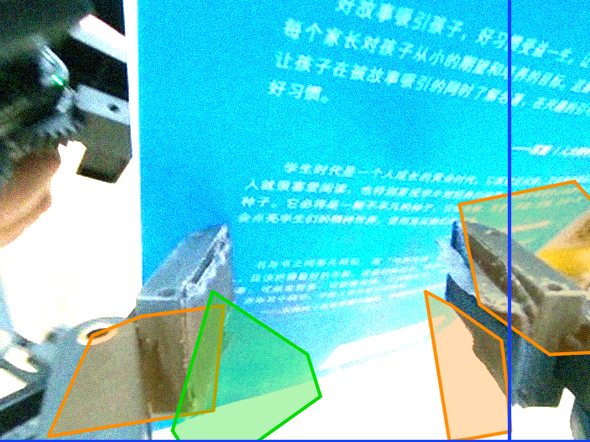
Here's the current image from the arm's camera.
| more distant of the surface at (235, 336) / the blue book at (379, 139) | The surface at (235, 336) |
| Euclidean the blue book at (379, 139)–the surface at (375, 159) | 7 mm |
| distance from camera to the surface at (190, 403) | 71 mm |
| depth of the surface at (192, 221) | 89 mm |
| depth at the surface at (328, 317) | 167 mm |
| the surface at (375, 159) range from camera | 107 mm |
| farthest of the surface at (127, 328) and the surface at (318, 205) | The surface at (318, 205) |
